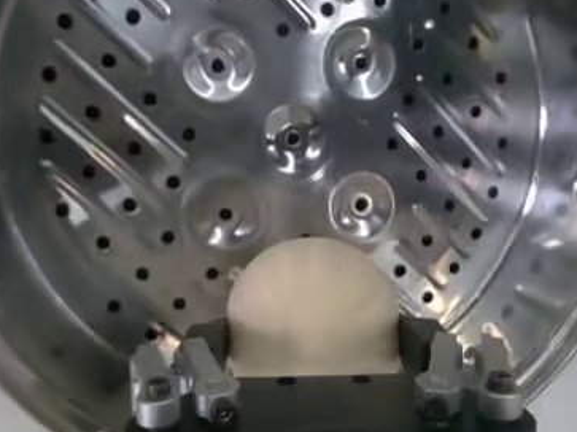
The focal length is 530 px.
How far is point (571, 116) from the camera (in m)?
0.264
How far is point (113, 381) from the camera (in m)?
0.234
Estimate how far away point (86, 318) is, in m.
0.252
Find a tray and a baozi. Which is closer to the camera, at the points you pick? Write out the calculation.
Tray: pixel (267, 123), depth: about 25.7 cm
Baozi: pixel (313, 305), depth: about 21.6 cm
Depths: 21.6 < 25.7
Closer: baozi
